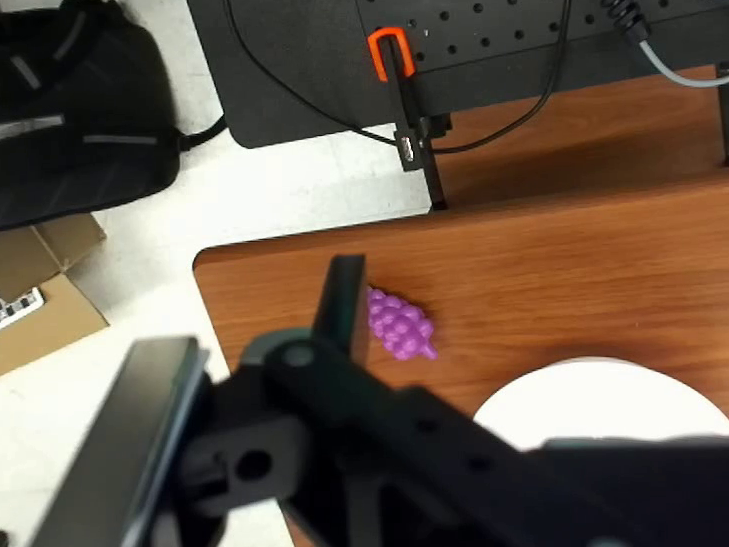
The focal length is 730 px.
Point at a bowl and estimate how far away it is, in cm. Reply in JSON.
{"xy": [603, 402], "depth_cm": 56.4}
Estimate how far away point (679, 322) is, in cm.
56.3
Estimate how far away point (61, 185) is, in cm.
122.4
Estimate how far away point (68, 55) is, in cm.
124.0
